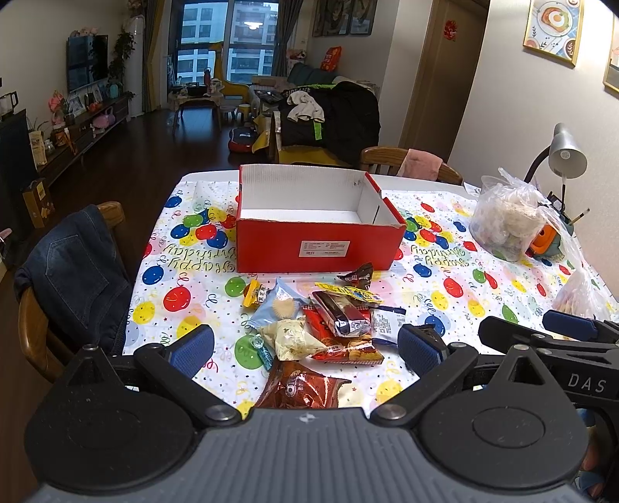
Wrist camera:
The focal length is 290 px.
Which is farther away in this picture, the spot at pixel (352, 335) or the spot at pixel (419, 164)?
the spot at pixel (419, 164)
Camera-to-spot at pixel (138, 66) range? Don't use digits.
three hundred twenty-one centimetres
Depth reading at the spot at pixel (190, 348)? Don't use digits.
eleven centimetres
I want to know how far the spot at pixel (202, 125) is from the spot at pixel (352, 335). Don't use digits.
three hundred eighty-two centimetres
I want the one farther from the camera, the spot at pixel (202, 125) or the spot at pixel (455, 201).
the spot at pixel (202, 125)
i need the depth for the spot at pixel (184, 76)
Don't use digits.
three hundred ninety-two centimetres
